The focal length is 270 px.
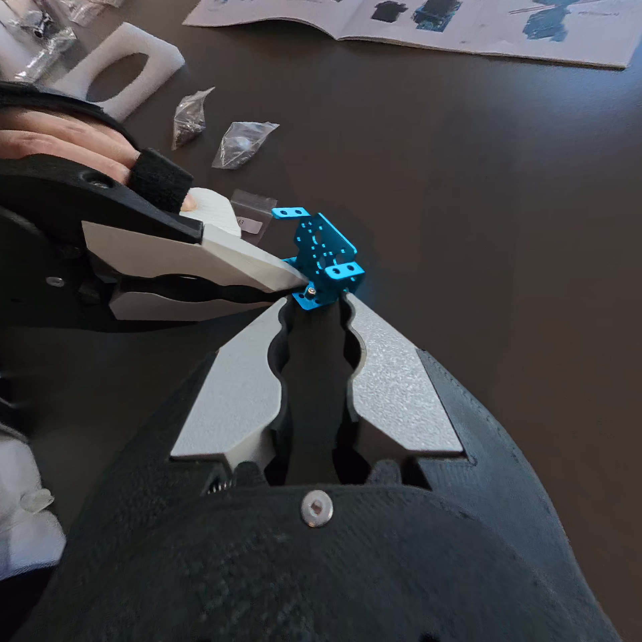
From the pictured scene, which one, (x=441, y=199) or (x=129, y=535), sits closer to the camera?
(x=129, y=535)

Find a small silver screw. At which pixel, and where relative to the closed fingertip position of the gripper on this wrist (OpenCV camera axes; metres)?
[311, 291], offset (-0.004, -0.004, -0.001)

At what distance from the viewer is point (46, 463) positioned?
17.4cm

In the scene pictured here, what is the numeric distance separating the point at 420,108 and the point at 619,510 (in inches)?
9.91

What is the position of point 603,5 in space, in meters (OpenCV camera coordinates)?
(0.195, -0.218, 0.186)

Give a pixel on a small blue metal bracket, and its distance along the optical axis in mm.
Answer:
(326,250), 150 mm

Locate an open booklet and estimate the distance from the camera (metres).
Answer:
(417, 31), 0.217 metres

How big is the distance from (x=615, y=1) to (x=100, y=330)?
15.59 inches

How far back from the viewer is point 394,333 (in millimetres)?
103

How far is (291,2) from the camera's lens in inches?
9.87

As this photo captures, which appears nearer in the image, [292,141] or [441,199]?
[441,199]

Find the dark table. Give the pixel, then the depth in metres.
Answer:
(486, 243), 0.156 metres

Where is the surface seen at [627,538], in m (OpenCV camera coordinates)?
(0.122, 0.087, 0.107)

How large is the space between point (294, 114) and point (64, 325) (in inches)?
8.70

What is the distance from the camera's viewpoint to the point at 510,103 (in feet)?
0.592

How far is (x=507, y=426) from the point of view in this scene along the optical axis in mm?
128

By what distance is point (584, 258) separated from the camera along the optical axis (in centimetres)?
14.2

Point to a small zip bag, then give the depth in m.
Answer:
(253, 215), 0.199 m

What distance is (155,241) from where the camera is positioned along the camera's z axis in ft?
0.362

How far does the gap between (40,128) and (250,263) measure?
0.099 m

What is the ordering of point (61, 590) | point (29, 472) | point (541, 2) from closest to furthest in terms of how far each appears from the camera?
point (61, 590) < point (29, 472) < point (541, 2)

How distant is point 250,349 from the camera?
0.095 meters
